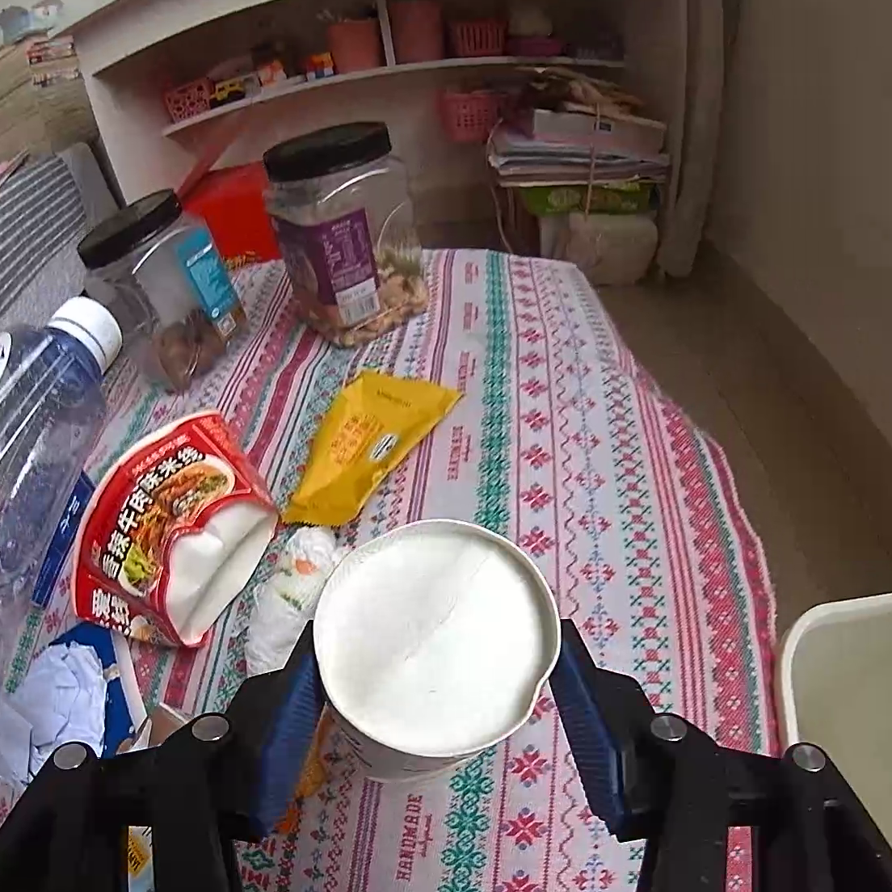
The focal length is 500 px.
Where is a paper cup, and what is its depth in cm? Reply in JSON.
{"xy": [435, 629], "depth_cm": 10.0}
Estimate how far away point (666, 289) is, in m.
0.848
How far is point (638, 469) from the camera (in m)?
0.282
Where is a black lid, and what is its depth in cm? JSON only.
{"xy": [337, 148], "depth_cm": 26.0}
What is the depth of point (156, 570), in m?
0.211
